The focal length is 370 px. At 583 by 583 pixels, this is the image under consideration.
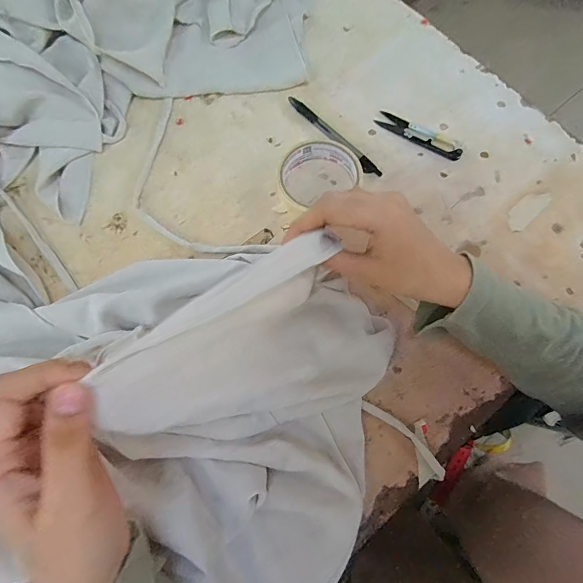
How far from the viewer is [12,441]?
0.176 meters

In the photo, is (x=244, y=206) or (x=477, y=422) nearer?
(x=477, y=422)

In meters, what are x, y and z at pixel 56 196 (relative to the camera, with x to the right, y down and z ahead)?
(-0.243, -0.098, 0.405)

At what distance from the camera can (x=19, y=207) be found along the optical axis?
0.405 metres

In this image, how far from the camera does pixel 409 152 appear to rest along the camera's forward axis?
1.323 ft

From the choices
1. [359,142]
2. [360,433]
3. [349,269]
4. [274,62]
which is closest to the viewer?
[349,269]

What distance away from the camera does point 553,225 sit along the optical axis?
366 mm

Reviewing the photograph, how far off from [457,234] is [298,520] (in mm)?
307

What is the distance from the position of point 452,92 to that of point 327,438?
0.414 m

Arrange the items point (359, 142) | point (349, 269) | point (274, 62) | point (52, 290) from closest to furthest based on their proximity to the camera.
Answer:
point (349, 269) → point (52, 290) → point (359, 142) → point (274, 62)

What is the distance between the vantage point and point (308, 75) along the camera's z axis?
17.55 inches

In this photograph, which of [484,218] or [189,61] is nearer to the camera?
[484,218]

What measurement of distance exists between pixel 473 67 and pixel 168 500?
0.553 meters

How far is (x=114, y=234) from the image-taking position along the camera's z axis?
39.4 cm

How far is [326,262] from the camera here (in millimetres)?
263

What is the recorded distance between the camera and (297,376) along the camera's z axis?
311mm

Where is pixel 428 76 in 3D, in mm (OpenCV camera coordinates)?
(166, -258, 437)

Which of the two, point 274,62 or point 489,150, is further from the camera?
point 274,62

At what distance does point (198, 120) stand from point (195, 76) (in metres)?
0.057

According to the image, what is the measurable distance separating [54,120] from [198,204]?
17.6 centimetres

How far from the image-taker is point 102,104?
426mm

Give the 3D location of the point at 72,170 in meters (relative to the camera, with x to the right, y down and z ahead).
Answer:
(-0.232, -0.128, 0.415)

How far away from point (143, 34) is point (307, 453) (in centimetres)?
48.5
